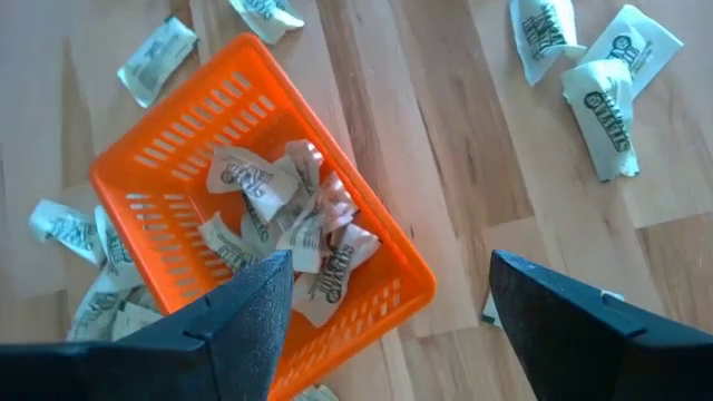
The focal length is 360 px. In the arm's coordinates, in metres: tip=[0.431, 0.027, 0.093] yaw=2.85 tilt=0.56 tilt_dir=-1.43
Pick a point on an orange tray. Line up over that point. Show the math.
Orange tray: pixel (238, 106)
Where the gripper would land: (413, 261)
Error right in the image ≈ -0.100 m
Error up in the image ≈ 0.086 m
Image right, in the arm's axes = (cos(yaw), sin(yaw)) = (cos(2.85), sin(2.85)) = (-0.958, 0.287)
Image up, in the arm's axes = (-sin(yaw), cos(yaw)) = (-0.287, -0.958)
Move = error right × image right + error up × image up = -0.100 × (-0.958, 0.287) + 0.086 × (-0.287, -0.958) = (0.071, -0.111) m
New position = tip + move = (0.431, 0.027) + (0.071, -0.111) = (0.502, -0.084) m
Length of the move = √(0.071² + (-0.111)²) = 0.132 m
Lined up before the move (within 0.02 m)? 0.132 ≥ 0.02, so no
